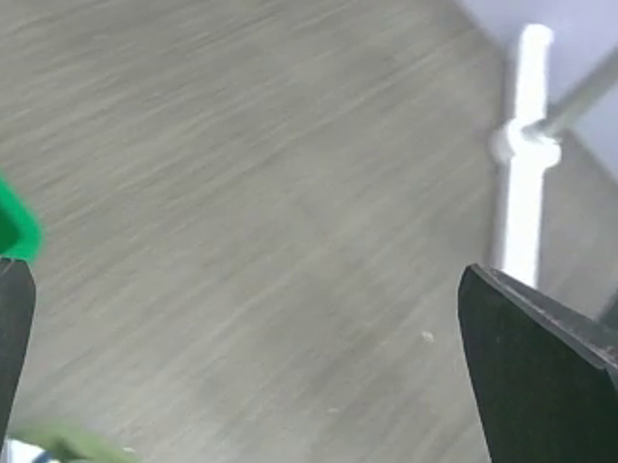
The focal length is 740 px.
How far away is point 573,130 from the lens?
82.4 cm

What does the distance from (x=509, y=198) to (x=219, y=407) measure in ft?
1.143

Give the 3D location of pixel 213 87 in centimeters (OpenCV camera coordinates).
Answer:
(-7.8, -11.8, 59.7)

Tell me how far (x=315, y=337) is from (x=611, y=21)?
506 millimetres

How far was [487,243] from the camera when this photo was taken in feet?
2.200

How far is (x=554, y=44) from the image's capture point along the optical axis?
843 mm

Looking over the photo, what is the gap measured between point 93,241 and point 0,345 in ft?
1.208

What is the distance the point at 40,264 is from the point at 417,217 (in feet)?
1.054

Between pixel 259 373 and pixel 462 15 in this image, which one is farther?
pixel 462 15

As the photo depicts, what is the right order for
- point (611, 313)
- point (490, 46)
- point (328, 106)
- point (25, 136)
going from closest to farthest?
point (25, 136) < point (328, 106) < point (611, 313) < point (490, 46)

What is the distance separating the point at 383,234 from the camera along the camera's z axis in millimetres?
614

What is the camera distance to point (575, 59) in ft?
2.745

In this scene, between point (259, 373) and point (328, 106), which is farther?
point (328, 106)

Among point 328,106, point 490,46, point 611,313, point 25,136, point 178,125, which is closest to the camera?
point 25,136

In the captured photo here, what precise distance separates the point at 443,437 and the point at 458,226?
19.1 centimetres

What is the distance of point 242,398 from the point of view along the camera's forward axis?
0.488 m

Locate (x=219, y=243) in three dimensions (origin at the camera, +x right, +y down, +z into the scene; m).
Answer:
(-0.065, 0.008, 0.533)

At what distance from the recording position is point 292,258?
559 mm

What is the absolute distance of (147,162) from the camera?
533mm

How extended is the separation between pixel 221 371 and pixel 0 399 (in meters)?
0.367

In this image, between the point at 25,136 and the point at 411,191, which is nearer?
the point at 25,136

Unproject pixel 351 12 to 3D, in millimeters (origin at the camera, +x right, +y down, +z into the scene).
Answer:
(42, -219, 729)

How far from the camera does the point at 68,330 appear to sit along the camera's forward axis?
0.451 meters
